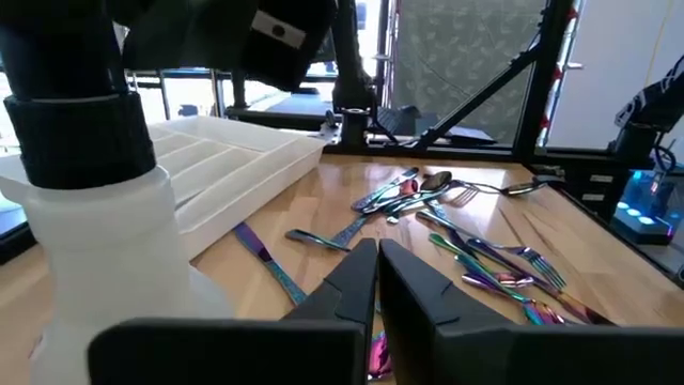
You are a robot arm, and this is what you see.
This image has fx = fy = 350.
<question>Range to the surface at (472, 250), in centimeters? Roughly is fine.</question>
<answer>~43 cm</answer>
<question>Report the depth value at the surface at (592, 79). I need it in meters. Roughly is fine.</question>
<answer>~2.33 m</answer>
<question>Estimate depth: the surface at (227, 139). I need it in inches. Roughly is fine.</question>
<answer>~26 in</answer>
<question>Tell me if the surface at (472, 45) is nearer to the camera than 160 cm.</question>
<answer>nope</answer>
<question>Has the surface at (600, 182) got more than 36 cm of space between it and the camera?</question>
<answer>yep</answer>
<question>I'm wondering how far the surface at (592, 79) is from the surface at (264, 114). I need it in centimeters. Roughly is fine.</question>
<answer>~231 cm</answer>
